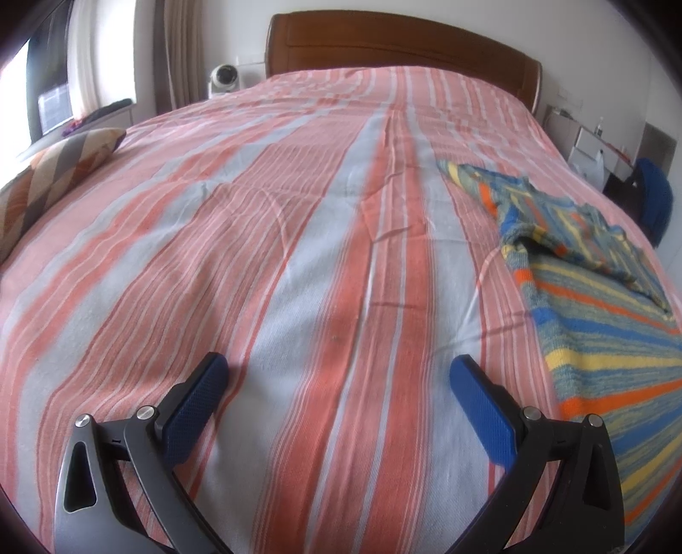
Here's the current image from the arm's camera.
[request] Estimate depth: the bed at pixel <255, 212>. Use inches.
[reply] around 7 in
